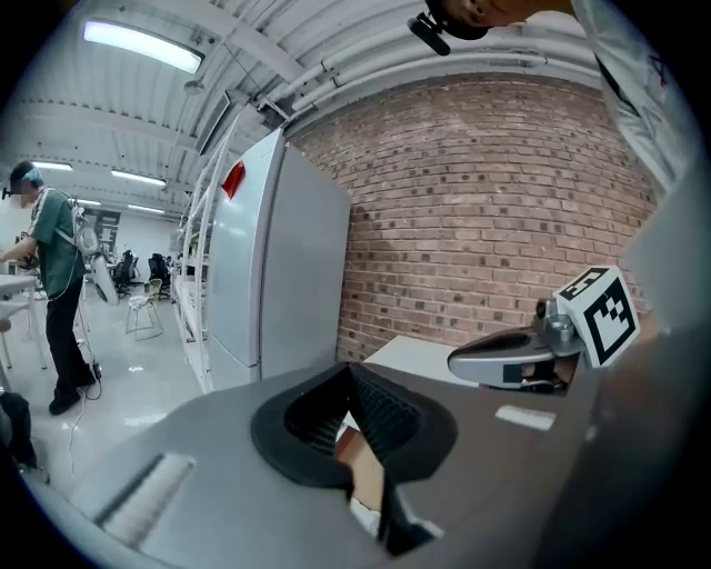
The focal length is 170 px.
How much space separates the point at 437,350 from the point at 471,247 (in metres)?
0.490

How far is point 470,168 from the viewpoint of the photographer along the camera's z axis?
2.125ft

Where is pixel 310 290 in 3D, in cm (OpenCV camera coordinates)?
(-18.7, 3.0, 71.6)

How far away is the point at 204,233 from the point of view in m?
0.697

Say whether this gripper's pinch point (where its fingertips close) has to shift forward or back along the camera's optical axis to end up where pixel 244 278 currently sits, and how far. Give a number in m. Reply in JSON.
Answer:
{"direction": "forward", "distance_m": 0.364}

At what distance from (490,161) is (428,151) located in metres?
0.338

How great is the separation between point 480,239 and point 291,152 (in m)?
0.866

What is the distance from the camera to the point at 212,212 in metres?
0.764

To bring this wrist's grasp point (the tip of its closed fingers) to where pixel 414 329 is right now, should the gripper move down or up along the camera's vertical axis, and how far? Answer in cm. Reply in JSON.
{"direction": "down", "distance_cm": 17.4}

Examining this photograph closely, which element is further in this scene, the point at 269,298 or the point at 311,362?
the point at 311,362

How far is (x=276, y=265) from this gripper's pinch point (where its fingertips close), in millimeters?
527

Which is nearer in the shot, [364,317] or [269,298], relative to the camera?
[269,298]

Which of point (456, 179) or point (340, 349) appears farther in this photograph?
point (340, 349)

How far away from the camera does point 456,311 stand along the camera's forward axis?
69.7 centimetres

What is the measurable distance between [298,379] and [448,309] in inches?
31.17

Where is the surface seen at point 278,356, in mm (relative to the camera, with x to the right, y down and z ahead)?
(-290, 279, 587)

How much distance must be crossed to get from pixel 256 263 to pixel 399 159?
95.5 centimetres

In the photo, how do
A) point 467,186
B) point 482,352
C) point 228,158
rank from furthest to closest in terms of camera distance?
point 228,158
point 467,186
point 482,352

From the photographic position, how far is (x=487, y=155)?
0.595 metres

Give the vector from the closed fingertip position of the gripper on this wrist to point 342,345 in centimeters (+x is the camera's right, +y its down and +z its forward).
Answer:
(-7.6, 33.1, 90.4)

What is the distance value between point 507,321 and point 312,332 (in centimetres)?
88.5

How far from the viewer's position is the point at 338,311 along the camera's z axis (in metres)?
0.939

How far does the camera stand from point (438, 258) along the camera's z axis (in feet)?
2.441

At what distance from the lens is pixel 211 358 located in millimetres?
686

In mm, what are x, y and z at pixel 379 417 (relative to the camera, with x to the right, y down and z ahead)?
(13, 69, 73)

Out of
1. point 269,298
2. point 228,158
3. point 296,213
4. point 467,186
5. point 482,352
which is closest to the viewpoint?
point 482,352

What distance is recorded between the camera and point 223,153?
0.678m
